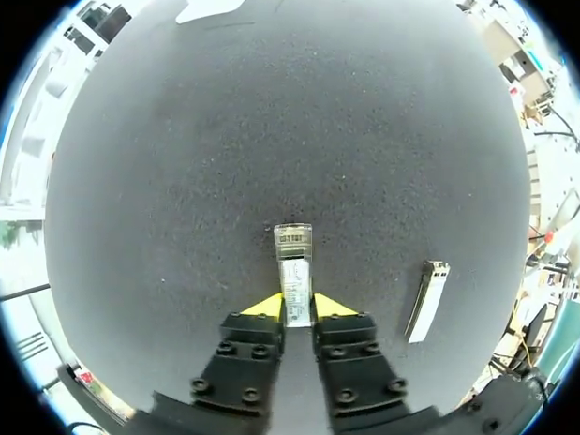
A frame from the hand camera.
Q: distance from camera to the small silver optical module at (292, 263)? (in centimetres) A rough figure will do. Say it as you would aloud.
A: nine centimetres
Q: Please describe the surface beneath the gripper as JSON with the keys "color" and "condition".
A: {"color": "dark grey", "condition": "mostly clear, with small specks"}
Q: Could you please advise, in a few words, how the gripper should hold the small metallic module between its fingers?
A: Gently, by its long sides.
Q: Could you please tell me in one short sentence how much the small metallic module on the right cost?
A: I'm sorry, but I can't tell its price from the photo.
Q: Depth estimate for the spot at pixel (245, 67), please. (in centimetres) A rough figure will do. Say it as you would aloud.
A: ten centimetres
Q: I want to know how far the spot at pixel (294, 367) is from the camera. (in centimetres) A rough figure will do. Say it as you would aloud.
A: ten centimetres
